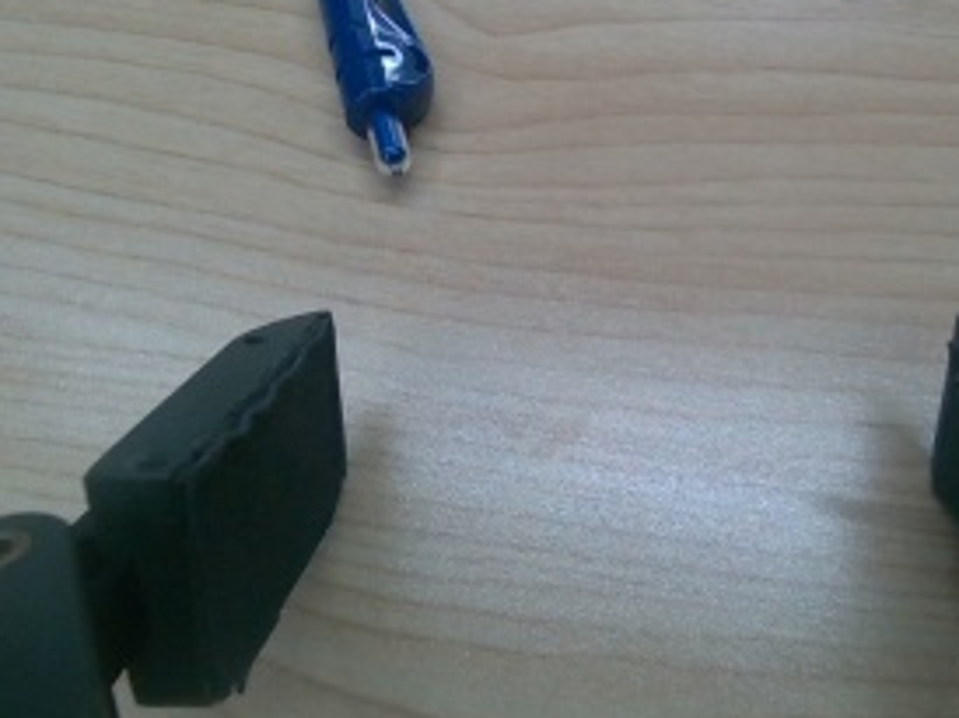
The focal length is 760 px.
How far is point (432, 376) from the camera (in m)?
0.111
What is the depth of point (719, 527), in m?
0.101
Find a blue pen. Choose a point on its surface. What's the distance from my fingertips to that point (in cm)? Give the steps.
Where the fingertips would meet: pixel (632, 355), depth: about 11.2 cm
Blue pen: pixel (386, 75), depth: about 12.7 cm
Forward = object depth - fingertip depth = 12.7 - 11.2 = 1.5 cm
Right of the fingertips: about -4.0 cm
Down from the fingertips: about -4.6 cm
Straight-line distance = sqrt(forward^2 + right^2 + down^2) = sqrt(1.5^2 + (-4.0)^2 + (-4.6)^2) = 6.3 cm
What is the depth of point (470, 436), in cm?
10.7
